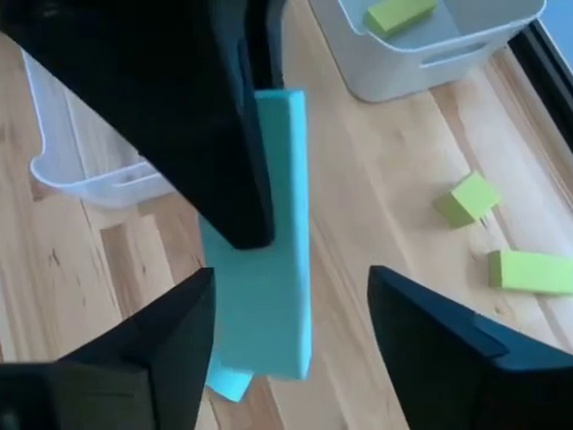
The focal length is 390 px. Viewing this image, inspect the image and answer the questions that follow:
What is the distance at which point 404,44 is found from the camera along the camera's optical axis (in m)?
0.372

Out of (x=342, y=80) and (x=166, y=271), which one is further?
(x=342, y=80)

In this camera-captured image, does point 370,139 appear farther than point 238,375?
Yes

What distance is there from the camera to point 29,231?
0.288 meters

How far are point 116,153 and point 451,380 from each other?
308 mm

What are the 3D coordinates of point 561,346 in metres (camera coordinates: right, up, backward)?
(0.215, -0.103, -0.316)

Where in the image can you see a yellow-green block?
[402, 14]

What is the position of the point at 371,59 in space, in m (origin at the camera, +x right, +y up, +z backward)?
(0.064, 0.118, -0.298)

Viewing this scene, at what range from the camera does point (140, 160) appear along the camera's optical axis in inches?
12.39

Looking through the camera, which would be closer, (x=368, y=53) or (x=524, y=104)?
(x=368, y=53)

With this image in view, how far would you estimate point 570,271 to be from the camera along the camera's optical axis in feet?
1.032

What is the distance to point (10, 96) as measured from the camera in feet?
1.032

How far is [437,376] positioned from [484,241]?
0.956ft

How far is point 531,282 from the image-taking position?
30.9cm

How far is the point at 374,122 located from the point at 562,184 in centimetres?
17.4

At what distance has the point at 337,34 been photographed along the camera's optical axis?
0.335 metres

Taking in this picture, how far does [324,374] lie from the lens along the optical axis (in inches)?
11.34

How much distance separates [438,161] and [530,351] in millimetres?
305
